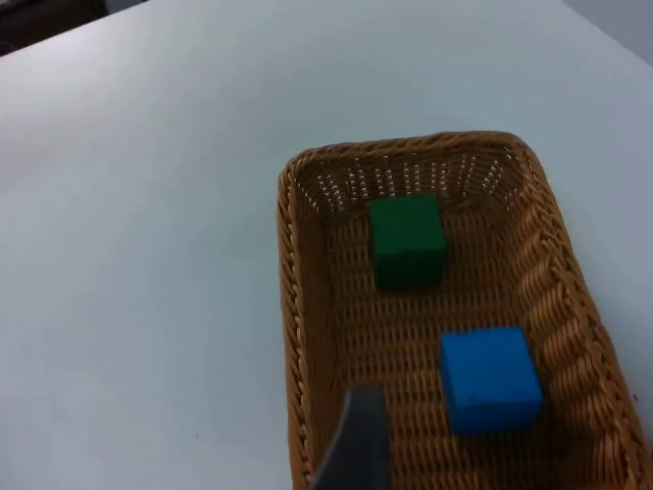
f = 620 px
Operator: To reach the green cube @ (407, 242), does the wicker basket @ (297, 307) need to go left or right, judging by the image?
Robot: Right
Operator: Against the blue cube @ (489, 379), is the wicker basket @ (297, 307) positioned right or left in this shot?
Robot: Left
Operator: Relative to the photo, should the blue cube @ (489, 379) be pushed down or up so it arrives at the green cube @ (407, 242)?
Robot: Up
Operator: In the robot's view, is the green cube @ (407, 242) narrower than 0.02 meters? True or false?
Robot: False
